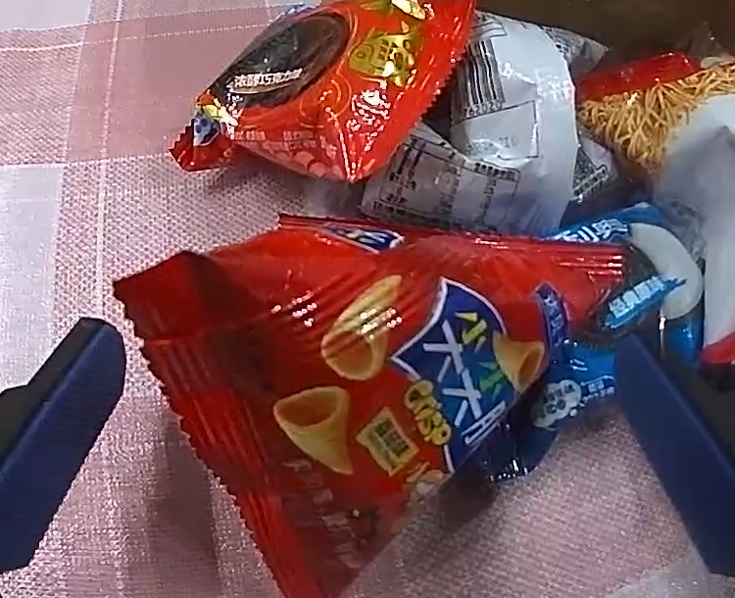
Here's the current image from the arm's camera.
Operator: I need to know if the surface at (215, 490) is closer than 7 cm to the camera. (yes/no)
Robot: No
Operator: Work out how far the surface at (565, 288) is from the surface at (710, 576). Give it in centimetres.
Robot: 10 cm
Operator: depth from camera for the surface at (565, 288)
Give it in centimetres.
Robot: 12 cm
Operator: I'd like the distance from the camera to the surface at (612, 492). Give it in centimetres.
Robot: 15 cm
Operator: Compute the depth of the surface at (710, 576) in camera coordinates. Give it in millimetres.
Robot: 136 mm
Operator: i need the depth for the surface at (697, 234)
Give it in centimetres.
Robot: 15 cm
